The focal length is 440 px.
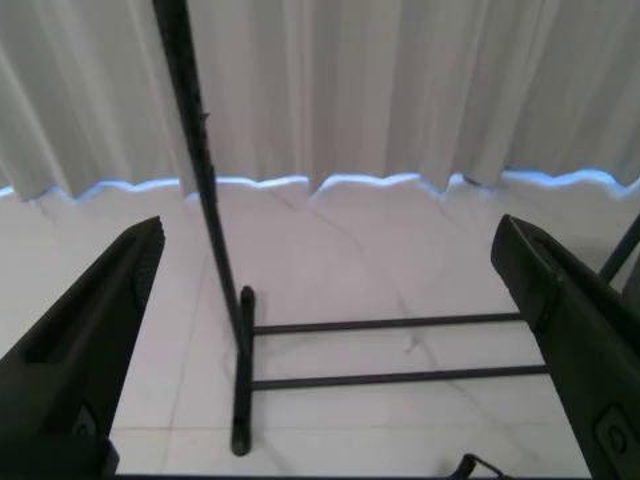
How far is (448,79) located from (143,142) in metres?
0.93

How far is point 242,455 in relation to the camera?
2.668 ft

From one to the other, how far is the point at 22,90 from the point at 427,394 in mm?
1298

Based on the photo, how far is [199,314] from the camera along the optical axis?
105.6 centimetres

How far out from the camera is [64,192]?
1364 mm

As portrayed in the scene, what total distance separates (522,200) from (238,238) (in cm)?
90.7

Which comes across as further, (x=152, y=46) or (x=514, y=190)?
(x=514, y=190)

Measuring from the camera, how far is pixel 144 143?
4.361ft

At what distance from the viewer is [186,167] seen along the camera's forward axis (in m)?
1.32

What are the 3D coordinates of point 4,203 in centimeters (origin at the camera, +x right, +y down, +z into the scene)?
(-104.3, -12.2, 135.4)

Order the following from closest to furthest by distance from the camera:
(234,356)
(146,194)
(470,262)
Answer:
(234,356) < (470,262) < (146,194)

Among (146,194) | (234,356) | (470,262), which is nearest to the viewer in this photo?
(234,356)

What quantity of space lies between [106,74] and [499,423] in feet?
4.28

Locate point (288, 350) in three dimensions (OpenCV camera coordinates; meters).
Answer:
(-0.071, 0.254, 0.989)

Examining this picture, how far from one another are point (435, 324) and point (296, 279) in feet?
1.20

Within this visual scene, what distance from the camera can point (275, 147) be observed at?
137.0 centimetres

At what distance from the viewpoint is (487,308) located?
1.09 meters

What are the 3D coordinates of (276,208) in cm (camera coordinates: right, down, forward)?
(-13.5, -9.9, 135.8)

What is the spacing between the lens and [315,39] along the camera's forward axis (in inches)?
44.44

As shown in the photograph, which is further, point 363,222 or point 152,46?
point 363,222

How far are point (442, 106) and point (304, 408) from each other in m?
0.92

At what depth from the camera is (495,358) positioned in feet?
3.23
